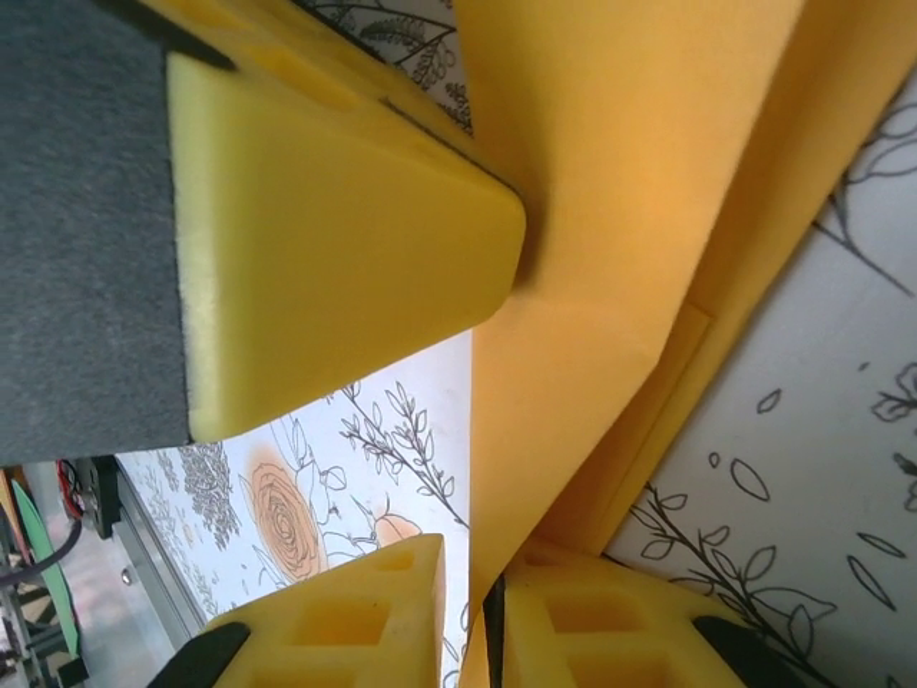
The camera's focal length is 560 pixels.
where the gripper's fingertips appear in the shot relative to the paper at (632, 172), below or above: below
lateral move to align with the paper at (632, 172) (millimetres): 17 to the right
